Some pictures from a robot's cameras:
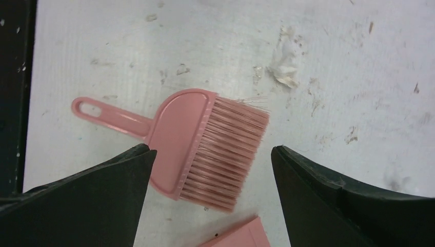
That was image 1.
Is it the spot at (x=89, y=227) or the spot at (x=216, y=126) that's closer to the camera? spot at (x=89, y=227)
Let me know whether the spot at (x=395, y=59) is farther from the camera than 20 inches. no
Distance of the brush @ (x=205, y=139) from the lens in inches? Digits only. 9
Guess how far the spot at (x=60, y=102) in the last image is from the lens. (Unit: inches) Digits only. 9
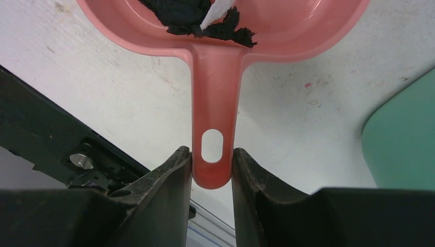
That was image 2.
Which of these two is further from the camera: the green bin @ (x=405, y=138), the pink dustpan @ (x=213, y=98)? green bin
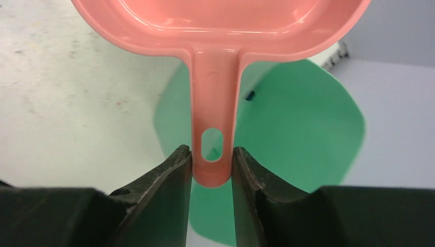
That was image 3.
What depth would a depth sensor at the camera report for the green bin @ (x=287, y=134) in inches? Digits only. 15
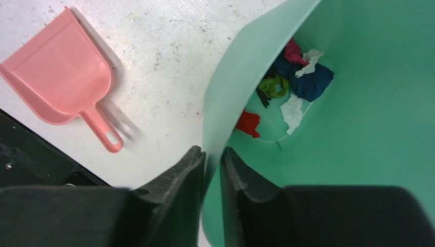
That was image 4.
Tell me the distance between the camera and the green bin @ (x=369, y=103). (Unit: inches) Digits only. 12
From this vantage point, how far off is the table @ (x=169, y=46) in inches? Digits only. 13
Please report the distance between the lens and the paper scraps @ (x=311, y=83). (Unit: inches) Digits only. 14
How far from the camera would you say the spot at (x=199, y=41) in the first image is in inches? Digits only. 9
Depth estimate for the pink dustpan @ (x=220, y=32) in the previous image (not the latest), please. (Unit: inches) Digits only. 5
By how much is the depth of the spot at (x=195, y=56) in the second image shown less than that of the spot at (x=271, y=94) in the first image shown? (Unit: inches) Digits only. 5
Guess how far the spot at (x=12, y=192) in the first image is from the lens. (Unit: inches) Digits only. 9
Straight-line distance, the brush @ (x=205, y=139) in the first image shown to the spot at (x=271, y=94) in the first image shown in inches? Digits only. 3
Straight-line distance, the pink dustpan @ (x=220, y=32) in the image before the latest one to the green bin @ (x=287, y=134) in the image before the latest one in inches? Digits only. 12
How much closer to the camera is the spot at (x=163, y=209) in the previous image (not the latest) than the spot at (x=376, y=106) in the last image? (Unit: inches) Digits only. 8
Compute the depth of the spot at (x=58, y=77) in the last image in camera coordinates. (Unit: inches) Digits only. 13
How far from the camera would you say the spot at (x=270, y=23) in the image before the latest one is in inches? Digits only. 5
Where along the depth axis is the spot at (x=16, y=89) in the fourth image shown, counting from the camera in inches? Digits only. 13
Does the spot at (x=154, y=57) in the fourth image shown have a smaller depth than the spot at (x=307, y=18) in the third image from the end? no
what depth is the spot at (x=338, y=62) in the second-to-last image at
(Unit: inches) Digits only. 24
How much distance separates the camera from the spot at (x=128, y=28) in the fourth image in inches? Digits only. 13
